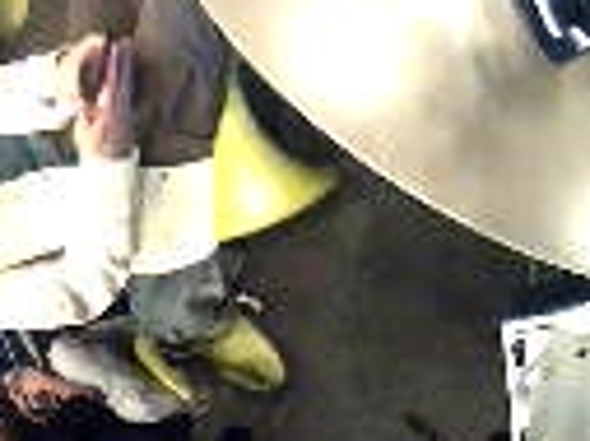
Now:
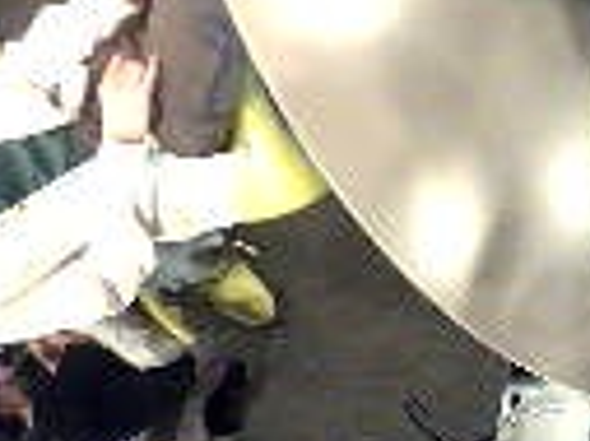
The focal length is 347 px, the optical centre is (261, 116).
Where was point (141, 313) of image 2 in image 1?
[135, 363]
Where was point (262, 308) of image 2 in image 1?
[269, 371]
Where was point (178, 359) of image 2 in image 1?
[173, 415]
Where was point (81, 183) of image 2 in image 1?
[58, 179]
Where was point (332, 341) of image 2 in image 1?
[345, 403]
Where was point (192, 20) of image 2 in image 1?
[169, 20]
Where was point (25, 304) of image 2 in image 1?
out of view
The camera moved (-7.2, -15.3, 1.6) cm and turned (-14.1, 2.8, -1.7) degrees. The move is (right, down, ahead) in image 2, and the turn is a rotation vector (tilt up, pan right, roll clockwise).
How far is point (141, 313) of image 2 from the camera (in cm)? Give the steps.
In image 1: (135, 363)
Lens distortion: too large to triangulate
Depth: about 112.9 cm
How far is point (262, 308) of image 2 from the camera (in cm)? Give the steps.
In image 1: (269, 371)
Lens distortion: too large to triangulate
Depth: about 144.5 cm
